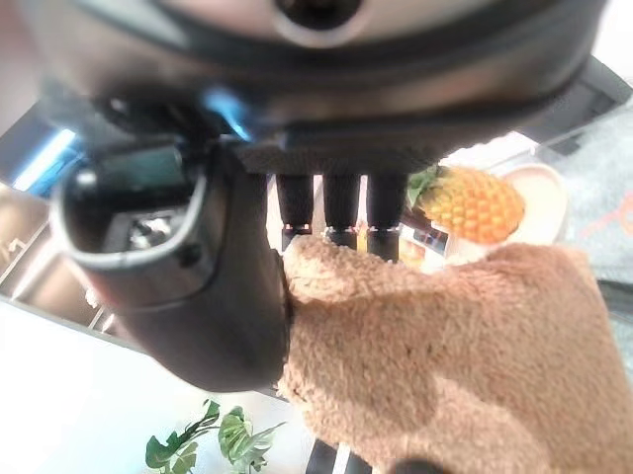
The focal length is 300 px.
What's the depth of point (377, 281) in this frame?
96 millimeters.
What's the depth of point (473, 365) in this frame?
88 millimeters.
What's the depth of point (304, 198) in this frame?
135 millimeters.
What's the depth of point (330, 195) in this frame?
138 millimeters.
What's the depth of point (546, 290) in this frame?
90 millimeters.
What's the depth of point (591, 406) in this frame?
83 millimeters.
